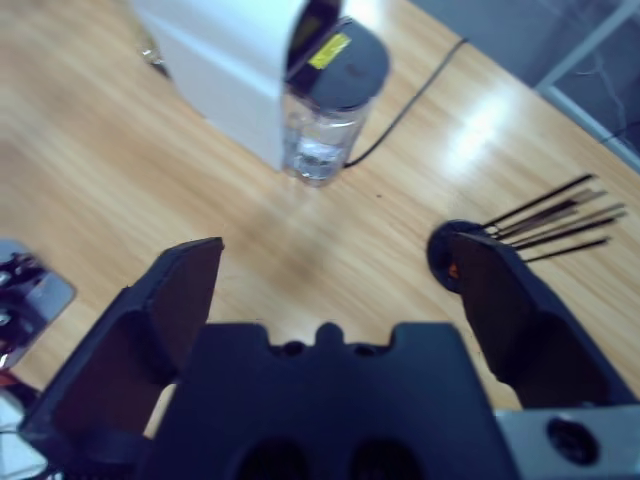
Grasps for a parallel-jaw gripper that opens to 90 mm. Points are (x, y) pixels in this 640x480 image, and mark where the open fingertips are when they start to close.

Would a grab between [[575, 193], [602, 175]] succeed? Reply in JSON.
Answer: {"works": false, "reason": "misses"}

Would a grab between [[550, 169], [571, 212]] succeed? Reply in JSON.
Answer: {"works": true}

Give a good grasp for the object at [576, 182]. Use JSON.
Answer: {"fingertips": [[559, 175], [572, 201]]}

